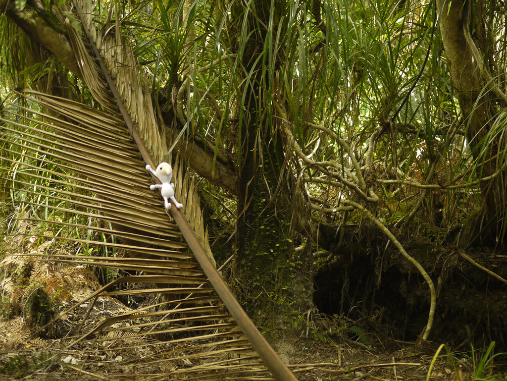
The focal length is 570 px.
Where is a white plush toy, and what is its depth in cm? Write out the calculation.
Position in the image: (165, 184)
Opposite edges: (158, 165), (177, 208)
Size in the image = sqrt((177 - 158)^2 + (208 - 165)^2) = 47 px
Actual size ≈ 23.0 cm
Depth = focal length * actual size / size in the image = 570 * 23.0 / 47 = 278.9 cm
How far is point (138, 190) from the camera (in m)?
2.80
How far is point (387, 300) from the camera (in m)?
4.09
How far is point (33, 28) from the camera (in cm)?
304.2
